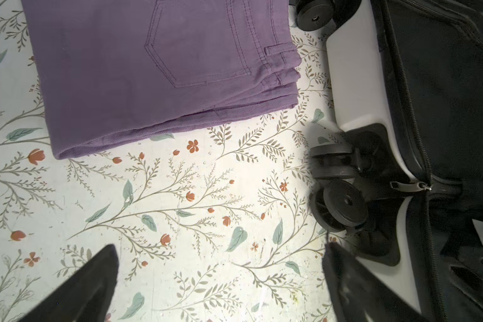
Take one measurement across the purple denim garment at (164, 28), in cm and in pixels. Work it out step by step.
True size: about 34.8 cm
Edge pixels: (34, 55), (287, 4)
Apparent size = sqrt((287 - 34)^2 + (55 - 4)^2) = 258 px
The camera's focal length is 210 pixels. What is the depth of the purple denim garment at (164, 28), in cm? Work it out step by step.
Depth = focal length * true size / apparent size = 210 * 34.8 / 258 = 28.3 cm
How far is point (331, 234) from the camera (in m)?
0.310
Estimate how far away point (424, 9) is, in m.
0.362
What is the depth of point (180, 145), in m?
0.274
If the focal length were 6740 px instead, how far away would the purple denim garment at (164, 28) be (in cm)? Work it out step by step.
Depth = focal length * true size / apparent size = 6740 * 34.8 / 258 = 909.1 cm
